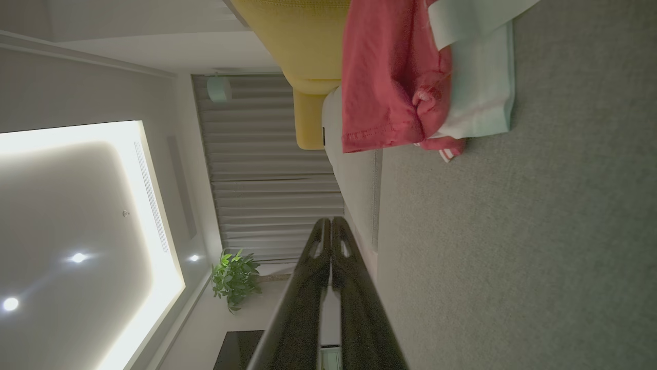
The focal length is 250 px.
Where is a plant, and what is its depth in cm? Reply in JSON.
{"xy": [236, 274], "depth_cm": 355.7}
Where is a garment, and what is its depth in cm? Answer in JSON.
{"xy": [395, 66], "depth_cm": 17.4}
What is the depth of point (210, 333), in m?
3.045
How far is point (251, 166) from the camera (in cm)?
391.3
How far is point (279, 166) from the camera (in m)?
3.935
